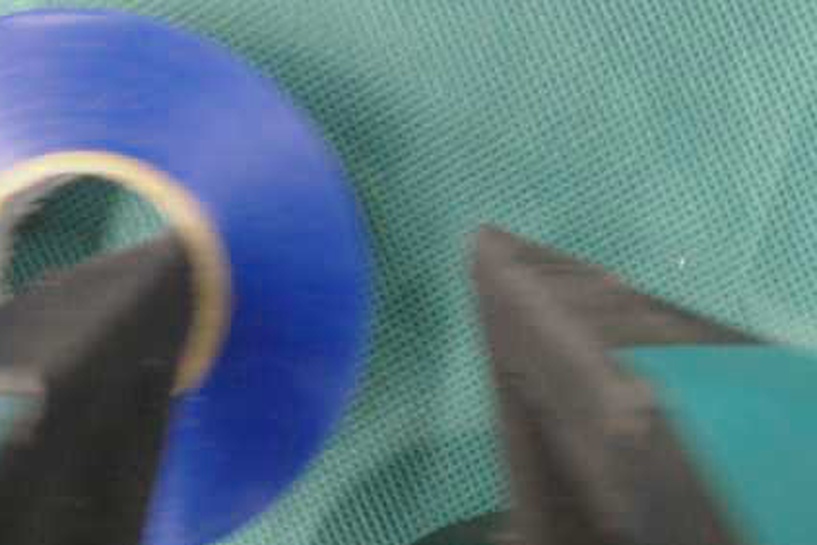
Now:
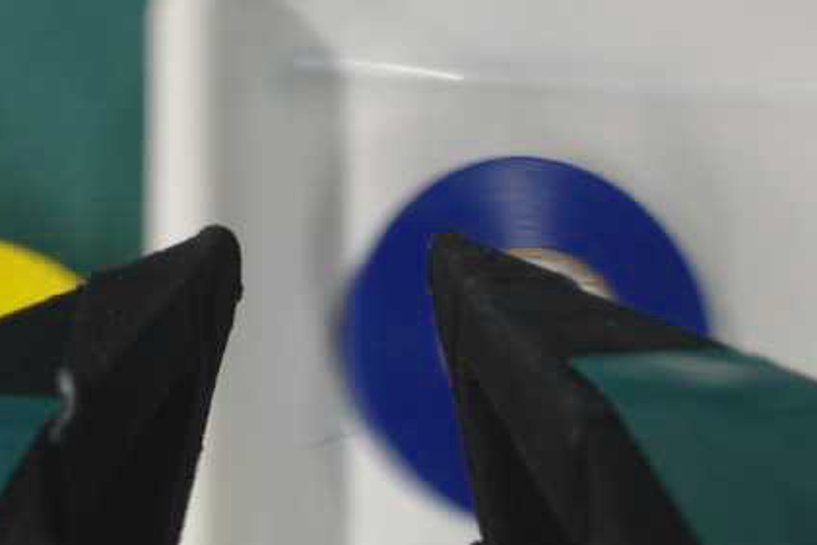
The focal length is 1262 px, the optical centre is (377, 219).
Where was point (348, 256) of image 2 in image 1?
out of view
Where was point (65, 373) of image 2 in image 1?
on the gripper
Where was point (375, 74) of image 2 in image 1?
out of view
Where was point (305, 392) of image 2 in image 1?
out of view
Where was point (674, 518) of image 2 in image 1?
on the gripper
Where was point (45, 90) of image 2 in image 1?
out of view
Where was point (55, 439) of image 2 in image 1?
on the gripper
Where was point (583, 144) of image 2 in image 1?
out of view
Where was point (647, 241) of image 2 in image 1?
out of view
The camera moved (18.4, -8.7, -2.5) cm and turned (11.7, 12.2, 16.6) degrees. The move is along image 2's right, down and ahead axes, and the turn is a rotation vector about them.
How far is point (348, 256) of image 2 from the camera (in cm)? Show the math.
In image 1: out of view, so can't triangulate
Depth ≈ 26.4 cm
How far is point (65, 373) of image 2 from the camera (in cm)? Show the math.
In image 1: it moves with the camera, so can't triangulate
Depth ≈ 9.8 cm
